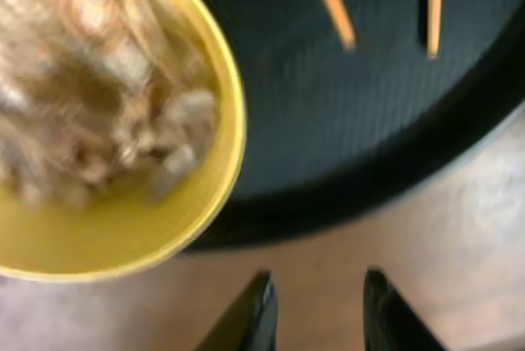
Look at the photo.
- Check whether the food scraps seen at (69, 79) sits less than 10 inches away from the jaw tips.
- Yes
